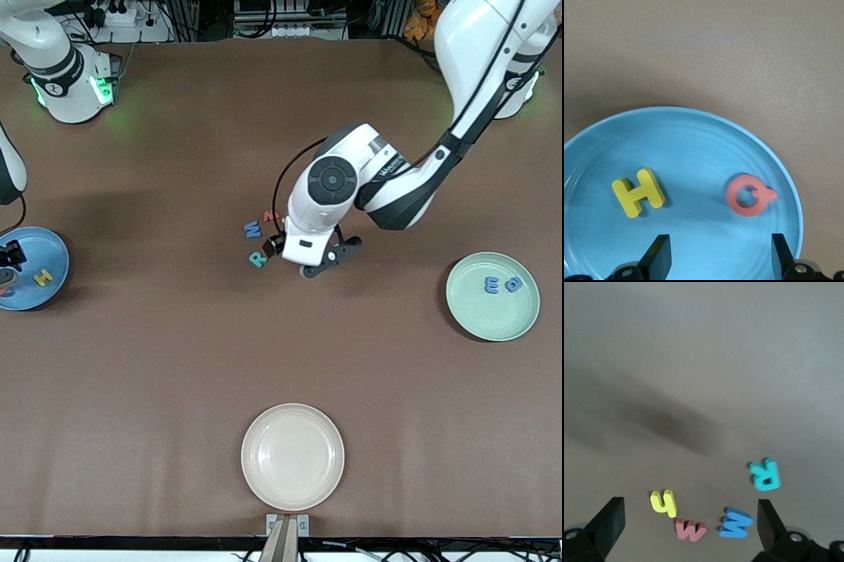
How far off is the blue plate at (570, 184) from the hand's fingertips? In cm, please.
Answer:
About 11.6 cm
